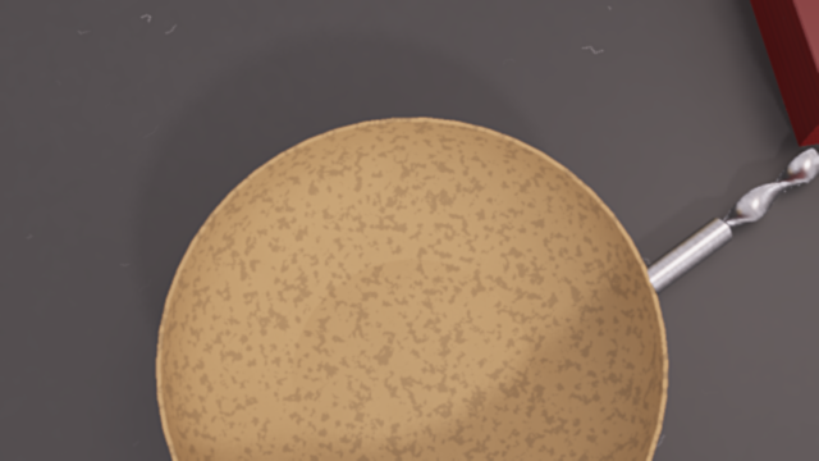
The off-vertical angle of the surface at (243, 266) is 45°.
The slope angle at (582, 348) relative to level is 34°.
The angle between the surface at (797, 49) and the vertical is 0°.
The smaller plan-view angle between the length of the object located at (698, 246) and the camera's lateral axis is 36°.
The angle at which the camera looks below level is 70°.
